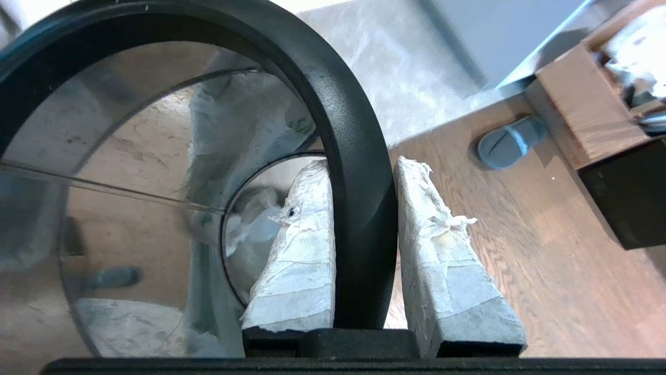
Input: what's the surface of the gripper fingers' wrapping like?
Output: wrinkled, with torn edges
Input: Camera distance of the spot at [588, 104]?
Output: 916 millimeters
Input: At what distance from the camera does the slipper at [510, 149] appear?
Output: 937 millimeters
Input: For this image, is point [487, 186] less than 2000 millimeters away from the camera?
Output: Yes
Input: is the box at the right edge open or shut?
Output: It's open, with things visible inside.
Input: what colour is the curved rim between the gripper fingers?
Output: black
Input: Can you estimate how far the spot at [588, 104] is from the slipper at [510, 149]?
Output: 240 millimeters
